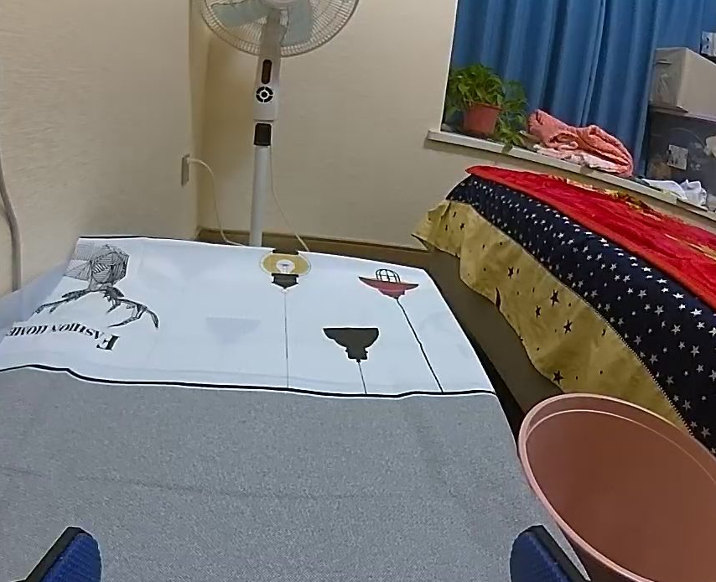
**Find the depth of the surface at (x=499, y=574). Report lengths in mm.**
261 millimeters

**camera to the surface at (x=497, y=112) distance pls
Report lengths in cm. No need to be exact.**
192 centimeters

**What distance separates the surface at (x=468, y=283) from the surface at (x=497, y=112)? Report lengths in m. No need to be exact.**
1.16 meters

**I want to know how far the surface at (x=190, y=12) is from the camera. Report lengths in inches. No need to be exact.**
47 inches

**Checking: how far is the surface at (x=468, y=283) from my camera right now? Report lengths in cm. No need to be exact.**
105 centimeters

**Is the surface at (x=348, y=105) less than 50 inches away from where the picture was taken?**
nope

